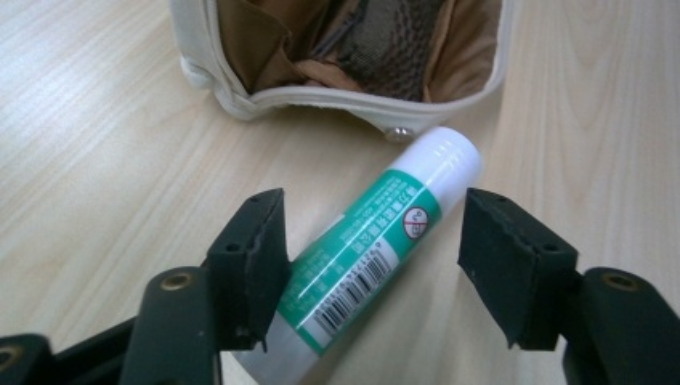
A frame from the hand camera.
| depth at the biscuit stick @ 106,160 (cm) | Biscuit stick not visible |
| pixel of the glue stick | 377,241 |
